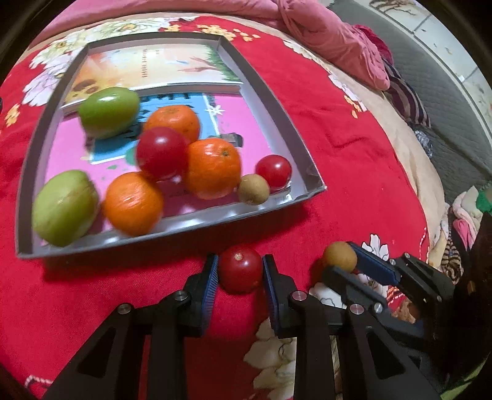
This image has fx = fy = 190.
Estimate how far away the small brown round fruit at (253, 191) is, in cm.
13.5
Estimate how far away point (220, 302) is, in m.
0.118
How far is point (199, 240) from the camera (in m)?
0.126
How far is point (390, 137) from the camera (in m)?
0.355
